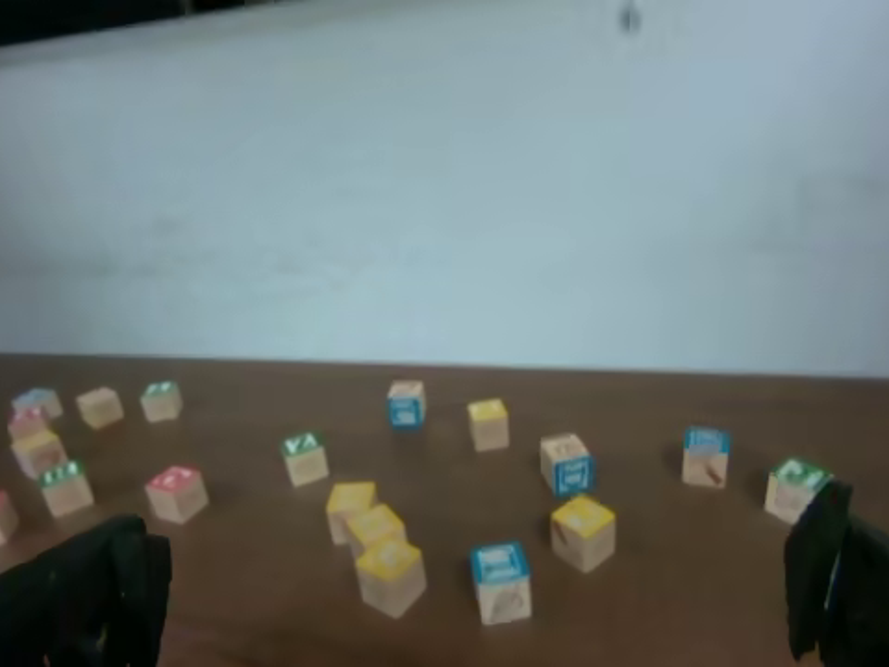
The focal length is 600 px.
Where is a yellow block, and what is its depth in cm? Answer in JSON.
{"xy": [391, 554], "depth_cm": 37.2}
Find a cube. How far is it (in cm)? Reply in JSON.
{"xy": [499, 558], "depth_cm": 36.0}
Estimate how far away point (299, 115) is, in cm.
62.3
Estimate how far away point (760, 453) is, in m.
0.48
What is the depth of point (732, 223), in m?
0.56
